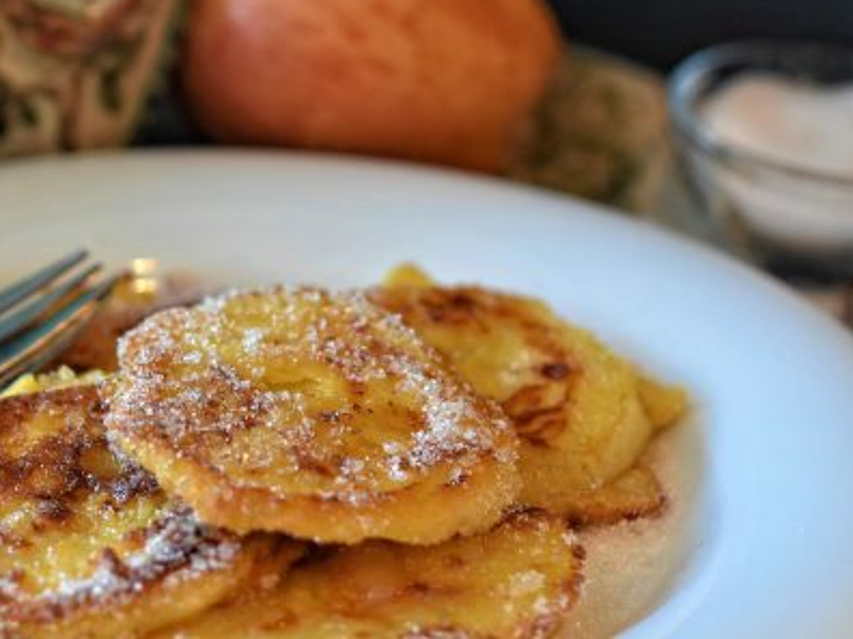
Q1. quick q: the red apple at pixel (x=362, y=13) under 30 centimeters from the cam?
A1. no

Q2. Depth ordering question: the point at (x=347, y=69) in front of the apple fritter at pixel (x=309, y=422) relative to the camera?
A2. no

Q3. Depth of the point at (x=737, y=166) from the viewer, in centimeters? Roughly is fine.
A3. 46

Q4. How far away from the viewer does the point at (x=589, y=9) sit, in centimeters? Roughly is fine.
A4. 57

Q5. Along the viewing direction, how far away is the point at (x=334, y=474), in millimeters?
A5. 323

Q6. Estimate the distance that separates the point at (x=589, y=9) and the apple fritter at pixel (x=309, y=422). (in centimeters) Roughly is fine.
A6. 27

